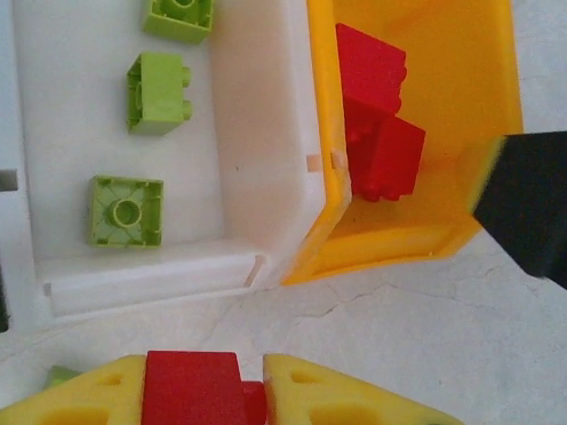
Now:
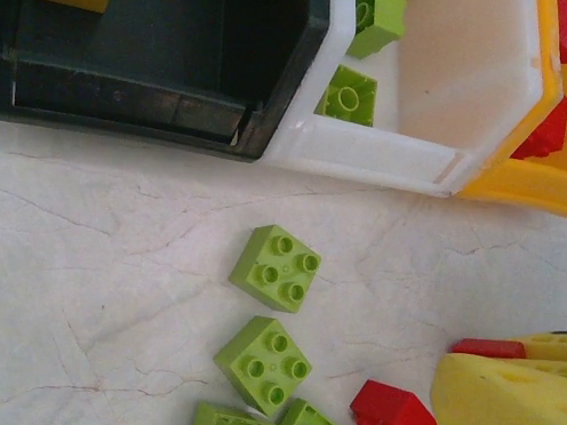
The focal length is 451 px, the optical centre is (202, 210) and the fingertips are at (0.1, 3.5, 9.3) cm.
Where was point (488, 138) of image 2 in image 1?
[285, 242]
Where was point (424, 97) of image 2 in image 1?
[236, 175]
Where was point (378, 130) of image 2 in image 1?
[143, 268]
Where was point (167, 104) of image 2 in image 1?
out of view
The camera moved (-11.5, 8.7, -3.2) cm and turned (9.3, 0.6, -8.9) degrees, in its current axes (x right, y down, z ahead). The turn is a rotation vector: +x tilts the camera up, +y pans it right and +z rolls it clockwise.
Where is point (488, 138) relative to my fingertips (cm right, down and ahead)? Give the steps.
Match in image 1: (285, 242)
Lens distortion: small
Without the rotation = (285, 242) rotated by (-9.3, -0.6, 8.9) degrees = (270, 329)
Shift in x = 270 - 488 = -218 px
Pixels from centre = 270 - 202 = 68 px
Depth = (focal length * move right - pixels from centre * move ahead) / shift = (451 * (-11.5) - 68 * (-3.2)) / (-218) = (-5186.5 - (-217.6)) / (-218) = -4968.9 / (-218) = 22.8 cm
Right of the camera ≈ 14.7 cm
Down from the camera ≈ -3.7 cm
Offset = (right, down, depth) - fingertips = (14.7, -3.7, 22.8) - (0.1, 3.5, 9.3) = (14.6, -7.2, 13.5) cm
Between the fingers? no
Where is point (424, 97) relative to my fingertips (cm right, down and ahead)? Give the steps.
Match in image 1: (236, 175)
Lens distortion: small
Without the rotation = (236, 175) rotated by (-9.3, -0.6, 8.9) degrees = (231, 253)
Shift in x = 231 - 424 = -193 px
Pixels from centre = 231 - 202 = 29 px
Depth = (focal length * move right - pixels from centre * move ahead) / shift = (451 * (-11.5) - 29 * (-3.2)) / (-193) = (-5186.5 - (-92.8)) / (-193) = -5093.7 / (-193) = 26.4 cm
Right of the camera ≈ 13.2 cm
Down from the camera ≈ -6.7 cm
Offset = (right, down, depth) - fingertips = (13.2, -6.7, 26.4) - (0.1, 3.5, 9.3) = (13.1, -10.2, 17.1) cm
Between the fingers? no
